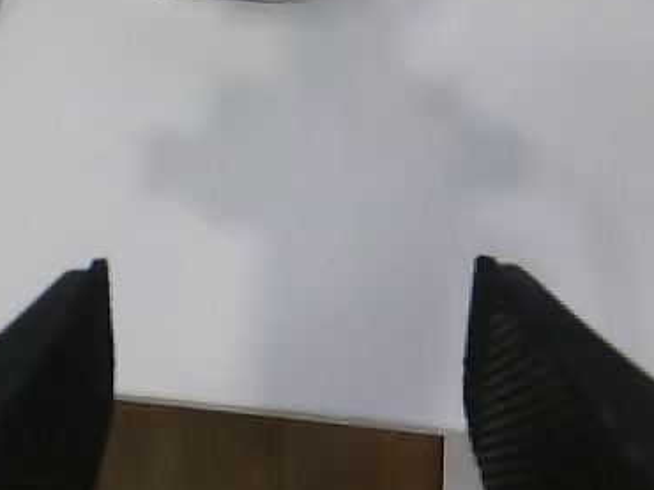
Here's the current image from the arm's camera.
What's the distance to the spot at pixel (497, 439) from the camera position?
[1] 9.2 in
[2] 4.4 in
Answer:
2
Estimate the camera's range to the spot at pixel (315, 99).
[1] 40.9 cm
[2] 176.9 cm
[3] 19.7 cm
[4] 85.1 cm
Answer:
1
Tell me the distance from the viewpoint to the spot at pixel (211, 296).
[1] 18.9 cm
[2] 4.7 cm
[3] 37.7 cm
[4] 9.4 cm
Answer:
3
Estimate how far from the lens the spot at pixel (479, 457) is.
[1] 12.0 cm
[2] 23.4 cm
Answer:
1
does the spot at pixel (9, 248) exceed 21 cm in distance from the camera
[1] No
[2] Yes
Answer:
2
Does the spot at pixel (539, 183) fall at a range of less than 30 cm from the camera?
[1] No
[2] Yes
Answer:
1
